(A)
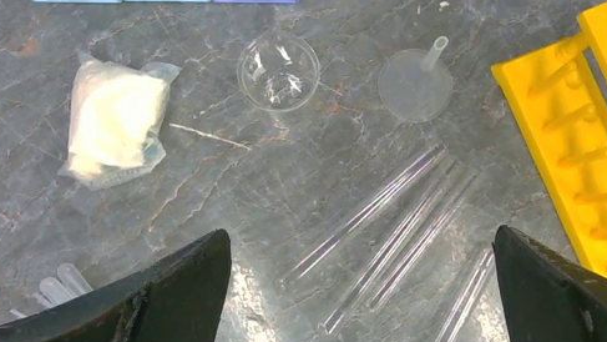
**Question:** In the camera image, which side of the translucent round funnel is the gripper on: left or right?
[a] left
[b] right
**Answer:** [a]

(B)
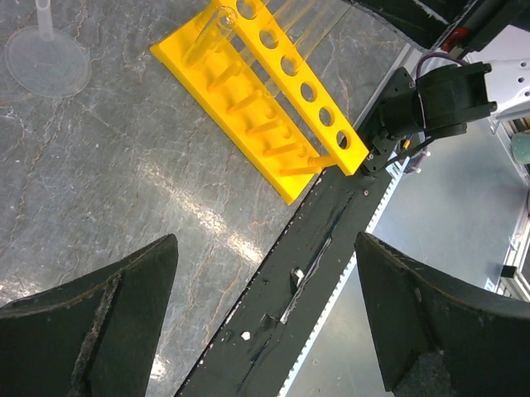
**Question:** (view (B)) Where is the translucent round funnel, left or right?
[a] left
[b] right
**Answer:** [a]

